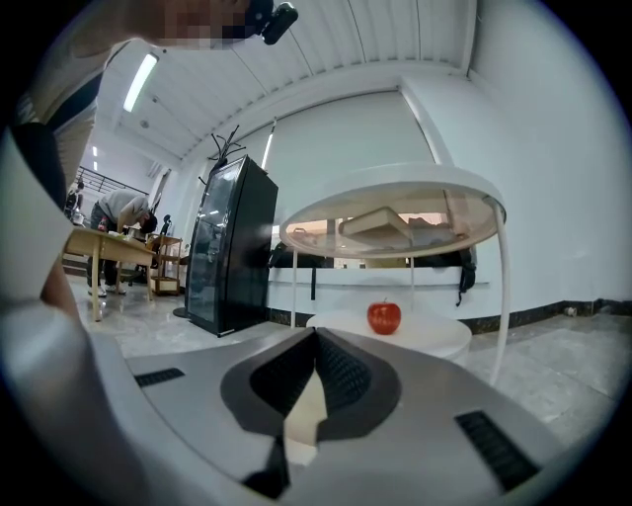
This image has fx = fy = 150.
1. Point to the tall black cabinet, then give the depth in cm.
(234, 246), 77.7 centimeters
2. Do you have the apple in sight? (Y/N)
Y
